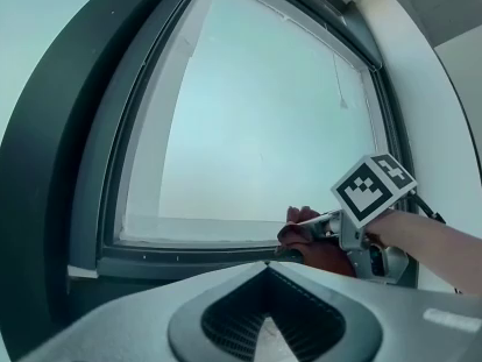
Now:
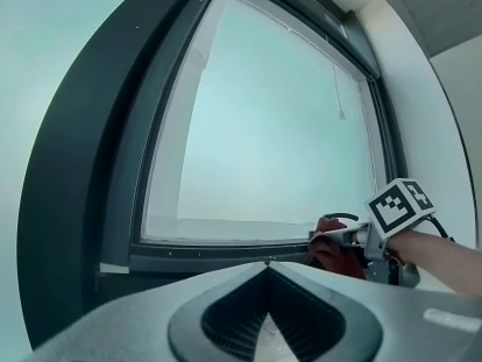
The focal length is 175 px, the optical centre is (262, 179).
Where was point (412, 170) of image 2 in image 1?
[418, 162]
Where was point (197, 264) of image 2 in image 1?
[173, 270]
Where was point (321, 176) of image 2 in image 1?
[322, 170]
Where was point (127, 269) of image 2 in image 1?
[95, 273]
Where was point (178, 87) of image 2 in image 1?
[162, 76]
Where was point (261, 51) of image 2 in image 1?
[254, 39]
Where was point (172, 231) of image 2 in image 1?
[154, 231]
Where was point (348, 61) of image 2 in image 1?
[349, 50]
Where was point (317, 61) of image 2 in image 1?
[316, 50]
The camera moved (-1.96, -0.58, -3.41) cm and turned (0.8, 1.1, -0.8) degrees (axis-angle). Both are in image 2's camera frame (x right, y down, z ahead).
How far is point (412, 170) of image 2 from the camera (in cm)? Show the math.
Same point in image 1: (418, 162)
Lens distortion: too large to triangulate
Estimated depth: about 61.2 cm
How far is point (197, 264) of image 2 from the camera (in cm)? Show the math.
Same point in image 1: (173, 270)
Lens distortion: too large to triangulate
Estimated depth: about 19.6 cm
